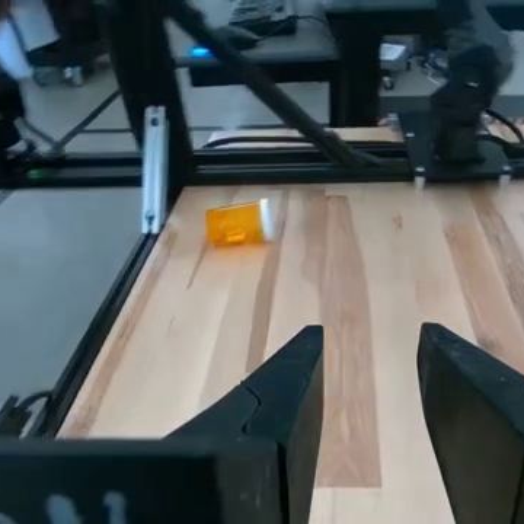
Q: Distance between end-effector fingertips and the small orange bottle?
(1) 35.4 inches
(2) 16.2 inches
(3) 77.4 inches
A: 2
